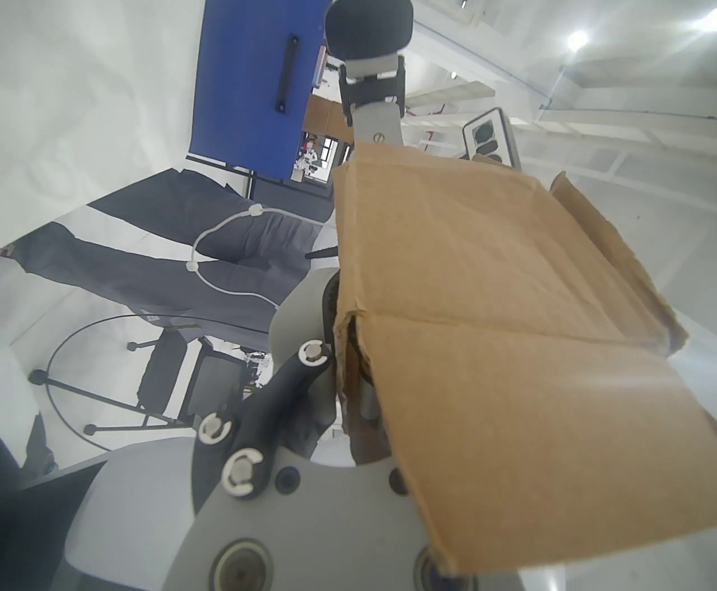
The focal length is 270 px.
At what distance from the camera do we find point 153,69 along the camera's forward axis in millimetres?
309

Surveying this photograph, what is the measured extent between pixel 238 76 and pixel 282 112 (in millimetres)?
100

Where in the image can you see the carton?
(493,314)

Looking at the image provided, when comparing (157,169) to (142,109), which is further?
(157,169)

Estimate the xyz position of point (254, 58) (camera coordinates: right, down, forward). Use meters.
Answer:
(-0.178, -0.450, 0.484)

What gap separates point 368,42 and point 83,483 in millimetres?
589

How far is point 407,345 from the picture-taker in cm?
7.1

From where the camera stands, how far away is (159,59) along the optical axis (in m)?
0.31

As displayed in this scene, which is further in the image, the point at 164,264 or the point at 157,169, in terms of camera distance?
the point at 164,264

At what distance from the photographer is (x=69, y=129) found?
0.690 feet

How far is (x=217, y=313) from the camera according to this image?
704mm

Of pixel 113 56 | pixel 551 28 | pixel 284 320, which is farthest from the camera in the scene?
pixel 551 28

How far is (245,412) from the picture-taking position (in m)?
0.07

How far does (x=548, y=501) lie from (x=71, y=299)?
166.5 cm

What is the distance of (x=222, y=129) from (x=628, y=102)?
20.026 ft

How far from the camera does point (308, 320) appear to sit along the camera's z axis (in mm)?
106

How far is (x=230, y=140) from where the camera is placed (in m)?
0.55

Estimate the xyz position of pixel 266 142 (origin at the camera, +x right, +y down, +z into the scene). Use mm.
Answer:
(-180, -337, 581)
